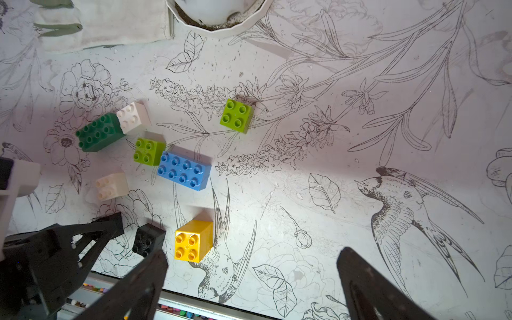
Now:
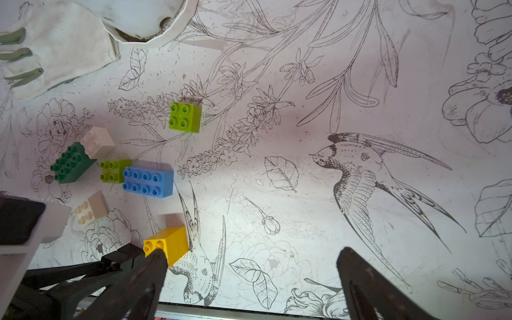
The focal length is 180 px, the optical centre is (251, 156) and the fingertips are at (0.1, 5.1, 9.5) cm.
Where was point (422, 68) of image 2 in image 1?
[477, 127]
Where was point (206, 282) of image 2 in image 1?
[224, 280]
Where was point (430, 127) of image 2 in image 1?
[472, 181]
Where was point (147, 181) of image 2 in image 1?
[185, 171]
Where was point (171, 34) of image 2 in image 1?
[238, 29]
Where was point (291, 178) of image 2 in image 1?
[332, 199]
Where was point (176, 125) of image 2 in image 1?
[229, 122]
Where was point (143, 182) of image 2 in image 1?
[181, 171]
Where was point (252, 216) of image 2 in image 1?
[285, 226]
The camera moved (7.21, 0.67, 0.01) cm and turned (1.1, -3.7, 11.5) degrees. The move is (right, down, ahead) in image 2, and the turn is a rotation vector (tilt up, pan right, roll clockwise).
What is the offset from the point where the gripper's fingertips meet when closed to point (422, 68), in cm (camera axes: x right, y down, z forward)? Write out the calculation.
Match in image 1: (477, 127)
Lens distortion: small
Without the rotation = (477, 127) rotated by (-1.1, 3.7, -11.5) degrees = (497, 79)
Parallax in x = 497 − 422 = 75 px
Pixels from centre = 497 − 251 = 246 px
Depth = (focal length × move right − pixels from centre × move ahead) / parallax = (180 × 7.21 − 246 × 0.01) / 75 = (1297.8 − 2.46) / 75 = 1295.34 / 75 = 17.3 cm
Right of the camera ≈ 16.5 cm
Down from the camera ≈ -7.9 cm
From the fingertips = (right, down, depth) − fingertips = (16.5, -7.9, 17.3) − (0.1, 5.1, 9.5) = (16.4, -13.0, 7.8) cm
Between the fingers? no
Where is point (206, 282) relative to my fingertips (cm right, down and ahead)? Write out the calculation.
Match in image 1: (224, 280)
Lens distortion: small
Without the rotation = (224, 280) rotated by (-1.1, 3.7, -11.5) degrees = (261, 287)
Parallax in x = 261 − 206 = 55 px
Pixels from centre = 261 − 251 = 10 px
Depth = (focal length × move right − pixels from centre × move ahead) / parallax = (180 × 7.21 − 10 × 0.01) / 55 = (1297.8 − 0.1) / 55 = 1297.7 / 55 = 23.6 cm
Right of the camera ≈ -5.9 cm
Down from the camera ≈ 15.4 cm
From the fingertips = (right, down, depth) − fingertips = (-5.9, 15.4, 23.6) − (0.1, 5.1, 9.5) = (-6.0, 10.3, 14.1) cm
Between the fingers? no
